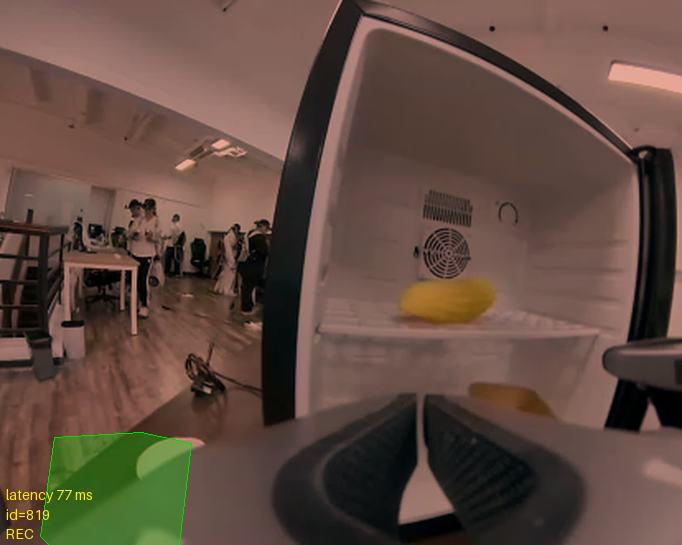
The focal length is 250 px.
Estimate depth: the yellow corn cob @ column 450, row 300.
25.0 centimeters

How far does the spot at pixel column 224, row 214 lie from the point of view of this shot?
475.6 centimeters

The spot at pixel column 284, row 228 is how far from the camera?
15.2 centimeters

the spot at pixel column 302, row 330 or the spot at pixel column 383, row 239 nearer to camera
the spot at pixel column 302, row 330

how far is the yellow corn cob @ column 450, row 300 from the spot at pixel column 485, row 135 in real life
21.4 centimeters

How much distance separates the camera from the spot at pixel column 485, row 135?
25.1 centimeters

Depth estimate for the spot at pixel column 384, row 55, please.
17.3 centimeters

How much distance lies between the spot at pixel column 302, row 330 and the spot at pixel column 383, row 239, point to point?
24.2 centimeters

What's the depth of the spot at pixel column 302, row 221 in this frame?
15.2 centimeters

